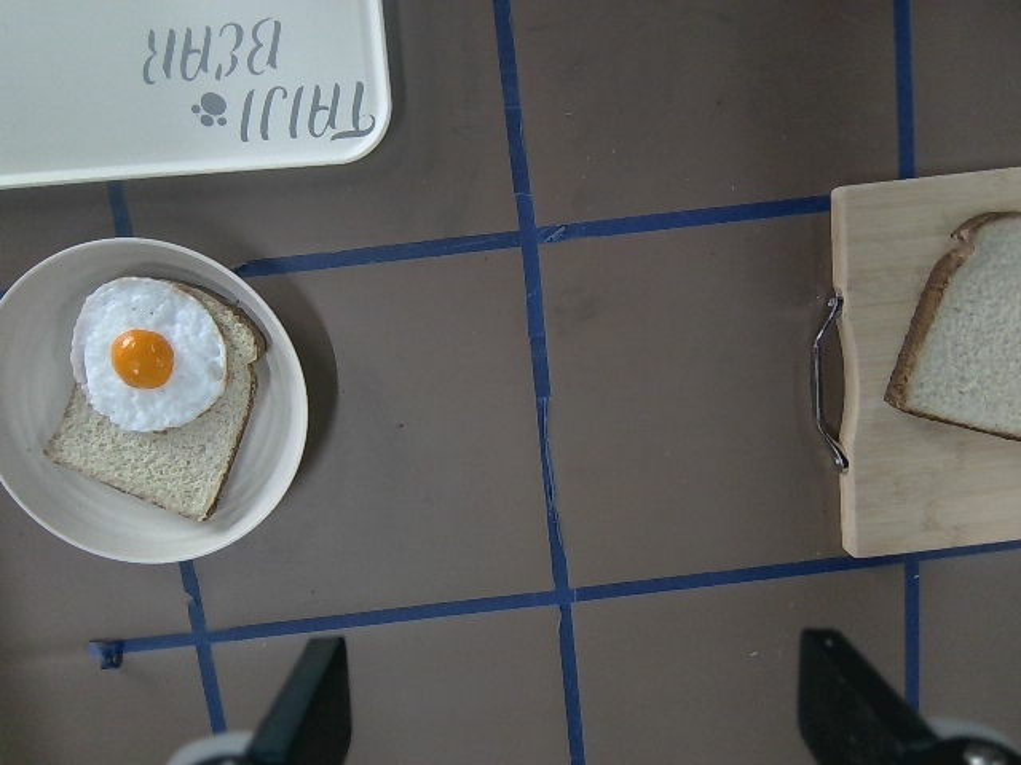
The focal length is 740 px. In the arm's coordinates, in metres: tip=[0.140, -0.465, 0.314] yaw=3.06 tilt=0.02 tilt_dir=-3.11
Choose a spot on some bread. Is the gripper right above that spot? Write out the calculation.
Bread: pixel (176, 469)
Where the gripper would land: (522, 419)
Offset right in the picture ≈ -0.214 m
Offset up in the picture ≈ -0.022 m
Picture right, in the arm's axes = (cos(yaw), sin(yaw)) = (cos(3.06), sin(3.06)) = (-0.997, 0.082)
Picture up, in the arm's axes = (-sin(yaw), cos(yaw)) = (-0.082, -0.997)
Move = offset right × picture right + offset up × picture up = -0.214 × (-0.997, 0.082) + (-0.022) × (-0.082, -0.997) = (0.215, 0.004) m
Goal = tip + move = (0.140, -0.465) + (0.215, 0.004) = (0.355, -0.461) m
Distance to move = √(0.215² + 0.004²) = 0.215 m
Lined up (within 0.02 m)? 0.215 ≥ 0.02, so no
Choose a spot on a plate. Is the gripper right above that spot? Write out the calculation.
Plate: pixel (104, 521)
Where the gripper would land: (522, 419)
Offset right in the picture ≈ -0.265 m
Offset up in the picture ≈ -0.056 m
Picture right, in the arm's axes = (cos(yaw), sin(yaw)) = (cos(3.06), sin(3.06)) = (-0.997, 0.082)
Picture up, in the arm's axes = (-sin(yaw), cos(yaw)) = (-0.082, -0.997)
Move = offset right × picture right + offset up × picture up = -0.265 × (-0.997, 0.082) + (-0.056) × (-0.082, -0.997) = (0.269, 0.034) m
Goal = tip + move = (0.140, -0.465) + (0.269, 0.034) = (0.409, -0.431) m
Distance to move = √(0.269² + 0.034²) = 0.271 m
Lined up (within 0.02 m)? 0.271 ≥ 0.02, so no
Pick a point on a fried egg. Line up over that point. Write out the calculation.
Fried egg: pixel (147, 343)
Where the gripper would land: (522, 419)
Offset right in the picture ≈ -0.218 m
Offset up in the picture ≈ 0.057 m
Picture right, in the arm's axes = (cos(yaw), sin(yaw)) = (cos(3.06), sin(3.06)) = (-0.997, 0.082)
Picture up, in the arm's axes = (-sin(yaw), cos(yaw)) = (-0.082, -0.997)
Move = offset right × picture right + offset up × picture up = -0.218 × (-0.997, 0.082) + 0.057 × (-0.082, -0.997) = (0.213, -0.075) m
Goal = tip + move = (0.140, -0.465) + (0.213, -0.075) = (0.353, -0.540) m
Distance to move = √(0.213² + (-0.075)²) = 0.226 m
Lined up before moving (within 0.02 m)? 0.226 ≥ 0.02, so no
